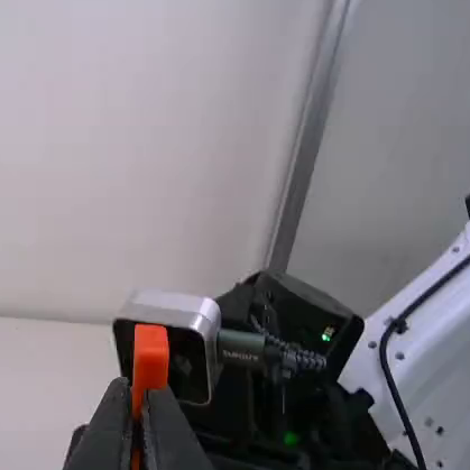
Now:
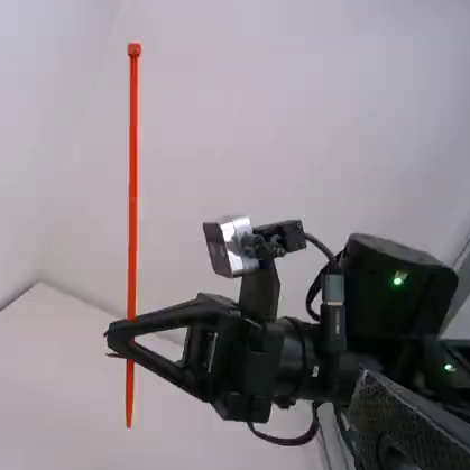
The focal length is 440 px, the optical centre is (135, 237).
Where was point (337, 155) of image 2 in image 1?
[158, 86]
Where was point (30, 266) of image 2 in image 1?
out of view
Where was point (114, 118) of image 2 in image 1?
out of view
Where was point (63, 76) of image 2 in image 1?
out of view
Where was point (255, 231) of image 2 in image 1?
moved
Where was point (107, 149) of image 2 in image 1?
out of view
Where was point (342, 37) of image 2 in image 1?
out of view
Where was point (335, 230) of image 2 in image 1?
[179, 162]
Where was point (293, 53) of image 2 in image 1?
out of view
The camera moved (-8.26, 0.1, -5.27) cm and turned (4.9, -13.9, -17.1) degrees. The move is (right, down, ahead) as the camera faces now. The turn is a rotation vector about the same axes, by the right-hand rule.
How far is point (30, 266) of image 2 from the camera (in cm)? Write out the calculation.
In image 1: out of view, so can't triangulate
Depth ≈ 97.9 cm
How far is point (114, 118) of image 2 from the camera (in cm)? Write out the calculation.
In image 1: out of view, so can't triangulate
Depth ≈ 91.3 cm
